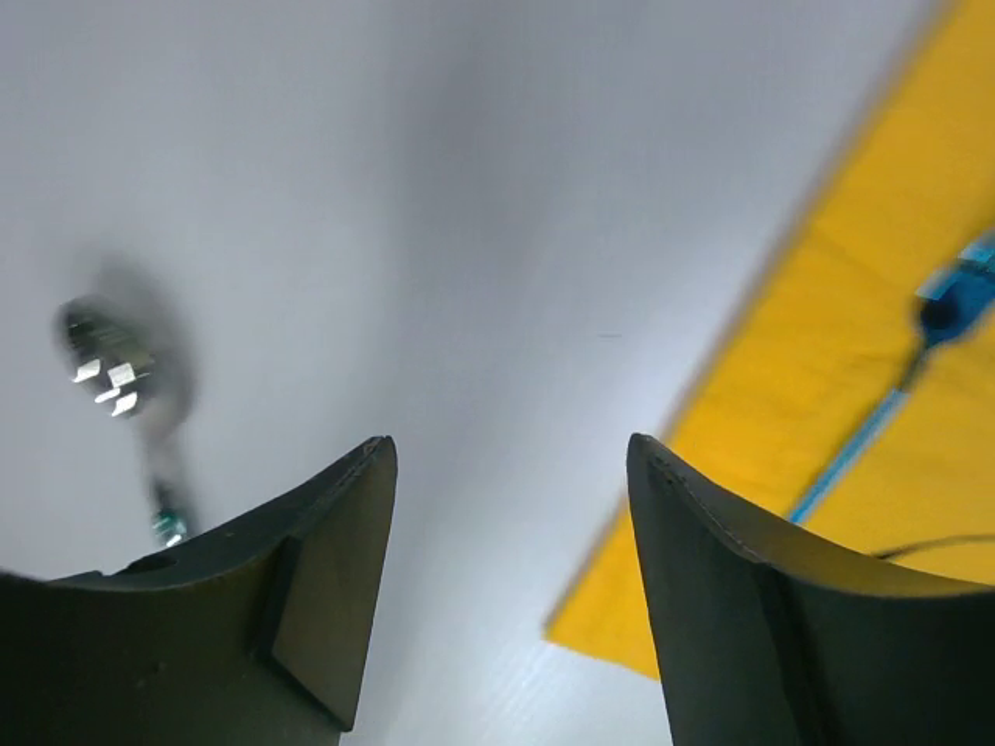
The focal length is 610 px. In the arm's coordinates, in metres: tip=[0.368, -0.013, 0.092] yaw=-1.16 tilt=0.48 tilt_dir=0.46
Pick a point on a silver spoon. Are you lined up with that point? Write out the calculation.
Silver spoon: at (109, 366)
Going straight down, the gripper lands at: (516, 346)
Gap right in the picture ~ -0.141 m
Gap up in the picture ~ -0.001 m
Picture right, in the arm's axes = (cos(yaw), sin(yaw)) = (cos(-1.16), sin(-1.16)) = (0.399, -0.917)
Picture up, in the arm's axes = (-sin(yaw), cos(yaw)) = (0.917, 0.399)
Move = gap right * picture right + gap up * picture up = -0.141 * (0.399, -0.917) + (-0.001) * (0.917, 0.399) = (-0.057, 0.129) m
Target = tip + move = (0.368, -0.013) + (-0.057, 0.129) = (0.311, 0.116) m
Length of the move = sqrt((-0.057)**2 + 0.129**2) = 0.141 m
Lined up (within 0.02 m)? 0.141 >= 0.02, so no
